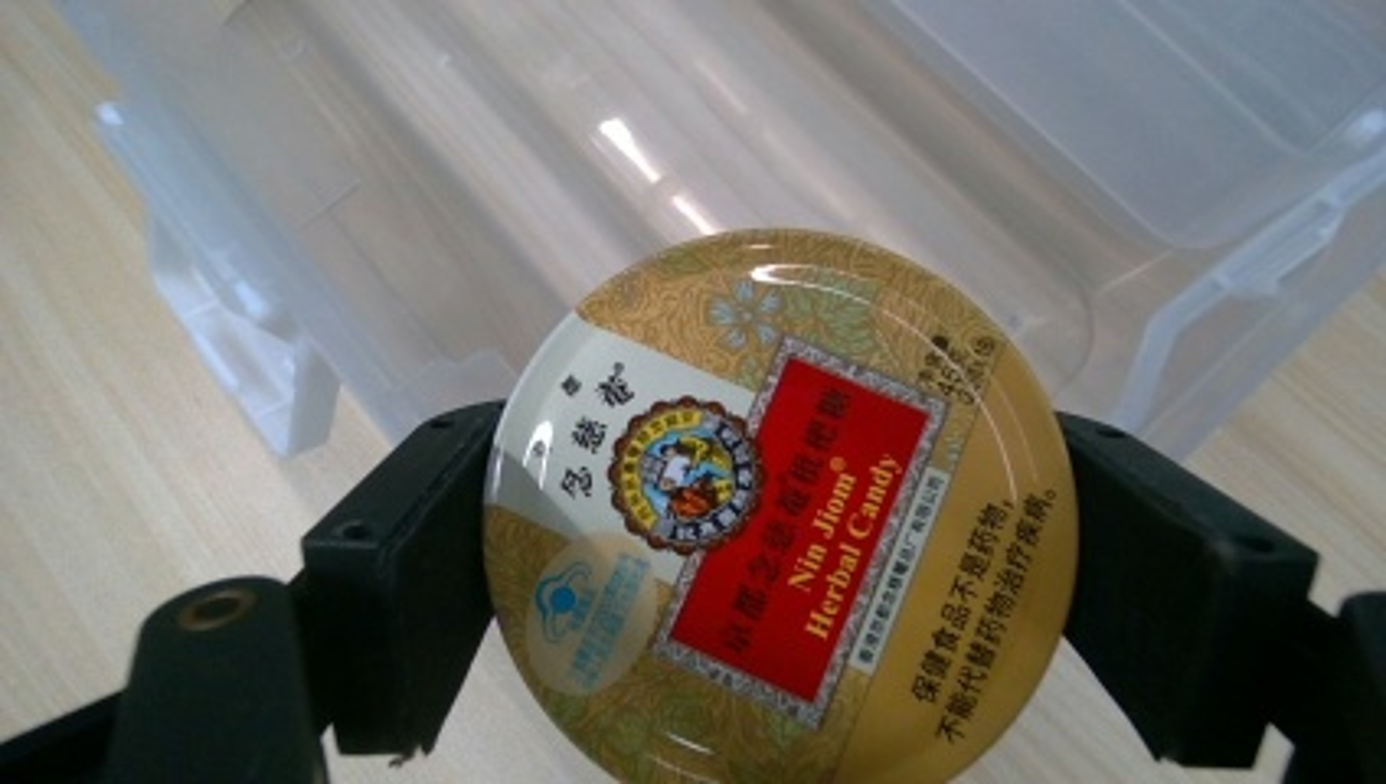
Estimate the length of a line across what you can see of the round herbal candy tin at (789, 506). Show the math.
True size ≈ 5.9 cm
Endpoints: (488, 503), (1074, 510)
Size in the image = √((1074 − 488)² + (510 − 503)²) = 586 px
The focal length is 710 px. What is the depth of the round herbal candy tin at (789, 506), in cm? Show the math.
Distance from the camera = focal length × true size / size in the image = 710 × 5.9 / 586 = 7.1 cm
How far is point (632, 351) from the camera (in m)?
0.072
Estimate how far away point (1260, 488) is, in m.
0.224
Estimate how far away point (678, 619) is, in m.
0.070
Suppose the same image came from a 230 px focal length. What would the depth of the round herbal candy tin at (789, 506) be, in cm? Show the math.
Distance from the camera = focal length × true size / size in the image = 230 × 5.9 / 586 = 2.3 cm
